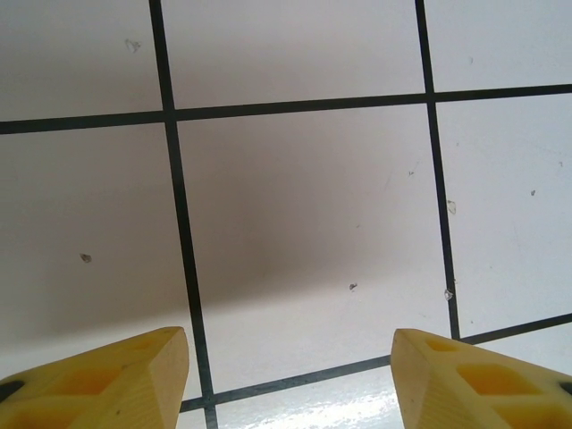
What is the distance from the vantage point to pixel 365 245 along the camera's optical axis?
0.442 feet

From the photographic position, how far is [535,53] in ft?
0.49

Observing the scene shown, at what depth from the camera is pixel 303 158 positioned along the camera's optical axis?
12.9 cm

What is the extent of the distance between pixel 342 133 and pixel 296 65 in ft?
0.10

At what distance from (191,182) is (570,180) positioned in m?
0.16

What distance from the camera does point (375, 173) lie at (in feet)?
0.44

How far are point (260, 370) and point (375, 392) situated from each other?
0.05 meters

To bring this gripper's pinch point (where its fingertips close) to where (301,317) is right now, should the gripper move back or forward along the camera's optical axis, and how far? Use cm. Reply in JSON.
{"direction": "forward", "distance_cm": 3.6}

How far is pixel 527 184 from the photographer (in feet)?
0.49

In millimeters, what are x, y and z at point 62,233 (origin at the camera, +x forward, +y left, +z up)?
(114, 72, -6)

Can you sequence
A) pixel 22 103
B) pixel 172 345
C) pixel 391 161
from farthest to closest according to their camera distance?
pixel 391 161, pixel 22 103, pixel 172 345

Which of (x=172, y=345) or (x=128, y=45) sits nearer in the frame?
(x=172, y=345)

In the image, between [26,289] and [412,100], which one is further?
[412,100]

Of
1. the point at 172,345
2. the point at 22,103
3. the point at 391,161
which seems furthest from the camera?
the point at 391,161

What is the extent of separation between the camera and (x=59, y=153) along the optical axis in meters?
0.11

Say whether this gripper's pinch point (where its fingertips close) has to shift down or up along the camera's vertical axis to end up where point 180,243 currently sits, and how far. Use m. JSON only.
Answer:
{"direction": "up", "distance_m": 0.025}

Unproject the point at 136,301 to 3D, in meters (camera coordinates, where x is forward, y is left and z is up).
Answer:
(0.118, 0.050, -0.029)

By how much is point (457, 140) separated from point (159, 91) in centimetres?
11.5

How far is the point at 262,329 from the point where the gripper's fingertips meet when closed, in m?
0.04

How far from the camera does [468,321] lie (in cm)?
14.4

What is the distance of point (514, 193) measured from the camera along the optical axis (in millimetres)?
147

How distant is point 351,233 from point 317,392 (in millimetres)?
61

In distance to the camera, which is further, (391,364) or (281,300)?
(281,300)

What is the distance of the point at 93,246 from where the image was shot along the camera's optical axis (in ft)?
0.38

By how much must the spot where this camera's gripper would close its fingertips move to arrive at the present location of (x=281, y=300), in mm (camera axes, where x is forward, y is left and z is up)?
(35, 3, 4)

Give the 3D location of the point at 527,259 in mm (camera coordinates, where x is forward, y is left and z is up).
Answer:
(149, -104, -18)

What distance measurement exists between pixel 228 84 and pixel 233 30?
1.9cm
